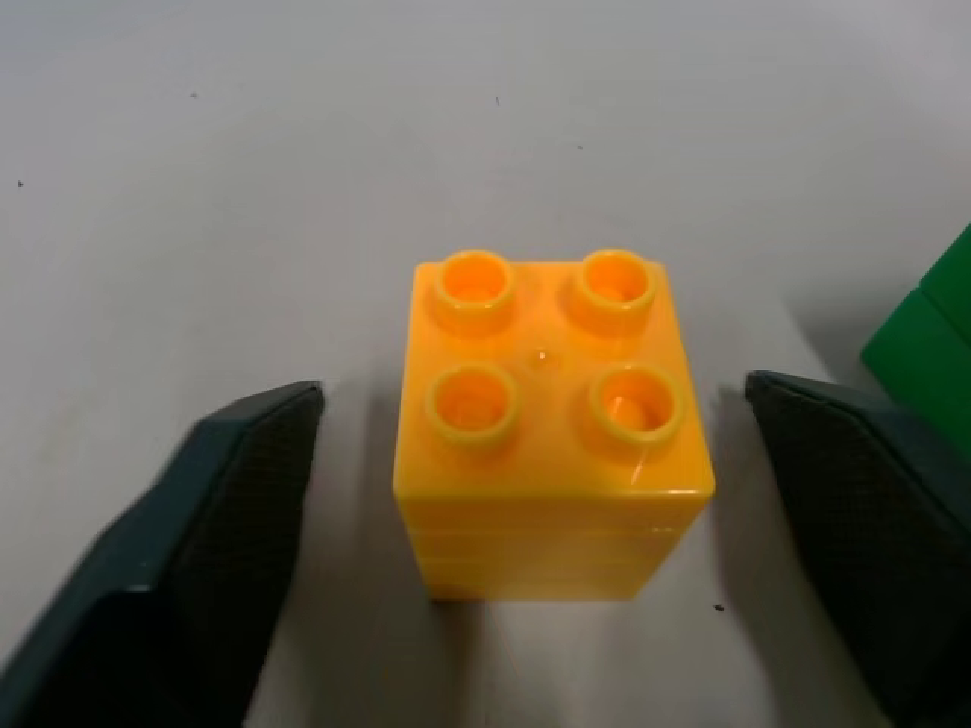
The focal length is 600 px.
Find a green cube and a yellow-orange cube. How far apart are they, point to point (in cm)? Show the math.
Green cube: at (926, 325), depth ≈ 9.1 cm
Yellow-orange cube: at (546, 440), depth ≈ 6.5 cm
Offset in the image plane ≈ 6.3 cm
Depth offset = 9.1 - 6.5 = 2.6 cm
Straight-line distance = √(offset in the image plane² + depth offset²) = √(6.3² + 2.6²) = 6.8 cm
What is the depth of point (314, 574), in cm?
8.3
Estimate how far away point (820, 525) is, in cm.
7.9
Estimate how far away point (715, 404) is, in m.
0.101
